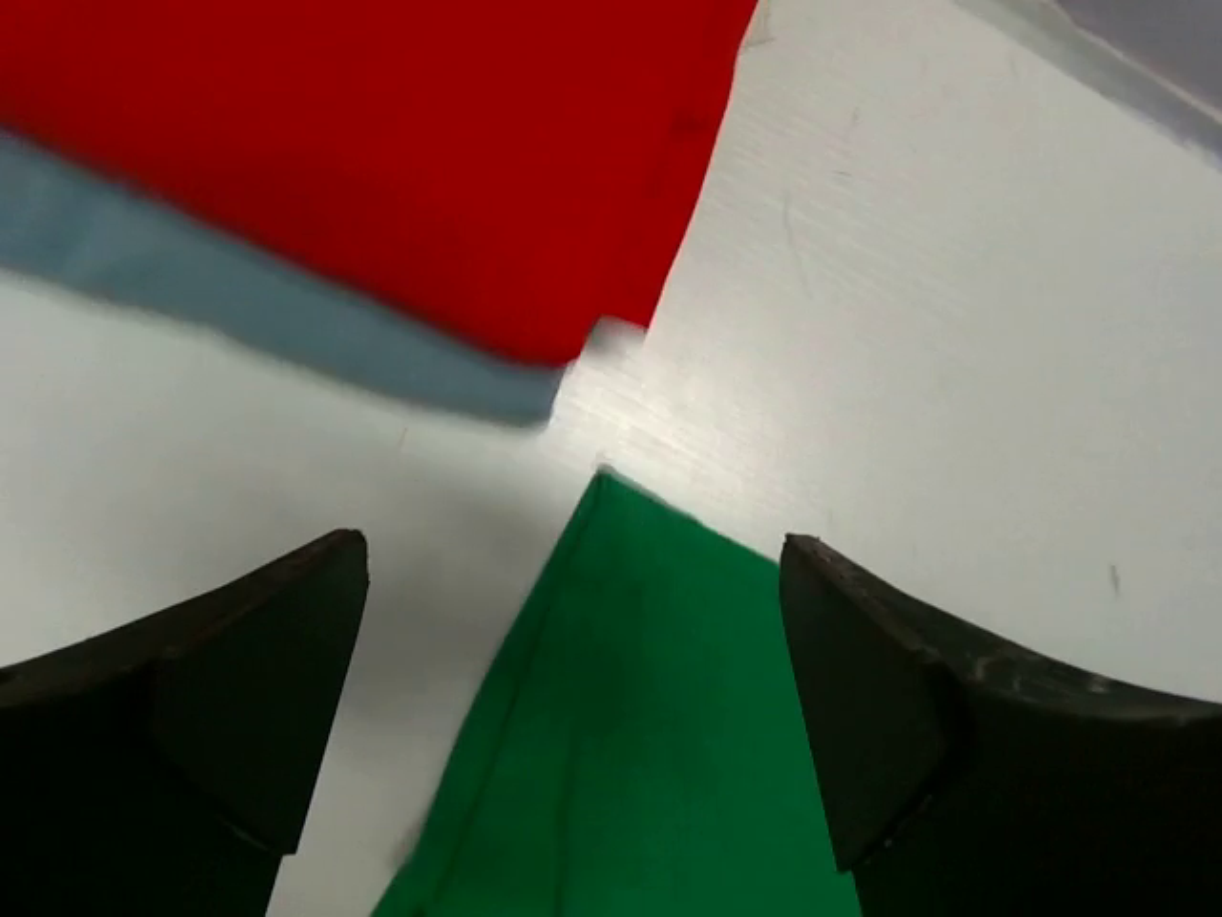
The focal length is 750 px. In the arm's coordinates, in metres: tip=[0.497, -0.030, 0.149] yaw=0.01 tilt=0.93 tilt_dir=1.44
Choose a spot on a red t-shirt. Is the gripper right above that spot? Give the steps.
Red t-shirt: at (380, 155)
Where the gripper would land: (520, 522)
Gap right in the picture ~ -0.044 m
Gap up in the picture ~ 0.102 m
Picture right, in the arm's axes = (cos(yaw), sin(yaw)) = (cos(0.01), sin(0.01)) = (1.000, 0.010)
Picture up, in the arm's axes = (-sin(yaw), cos(yaw)) = (-0.010, 1.000)
Move = gap right * picture right + gap up * picture up = -0.044 * (1.000, 0.010) + 0.102 * (-0.010, 1.000) = (-0.045, 0.102) m
Target = tip + move = (0.497, -0.030) + (-0.045, 0.102) = (0.452, 0.072) m
Length of the move = sqrt((-0.045)**2 + 0.102**2) = 0.111 m
Lined up (within 0.02 m)? 0.111 >= 0.02, so no
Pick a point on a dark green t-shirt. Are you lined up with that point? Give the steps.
Dark green t-shirt: at (632, 746)
Where the gripper would land: (520, 522)
Gap right in the picture ~ 0.043 m
Gap up in the picture ~ -0.085 m
Picture right, in the arm's axes = (cos(yaw), sin(yaw)) = (cos(0.01), sin(0.01)) = (1.000, 0.010)
Picture up, in the arm's axes = (-sin(yaw), cos(yaw)) = (-0.010, 1.000)
Move = gap right * picture right + gap up * picture up = 0.043 * (1.000, 0.010) + (-0.085) * (-0.010, 1.000) = (0.044, -0.085) m
Target = tip + move = (0.497, -0.030) + (0.044, -0.085) = (0.541, -0.115) m
Length of the move = sqrt(0.044**2 + (-0.085)**2) = 0.096 m
Lined up (within 0.02 m)? 0.096 >= 0.02, so no
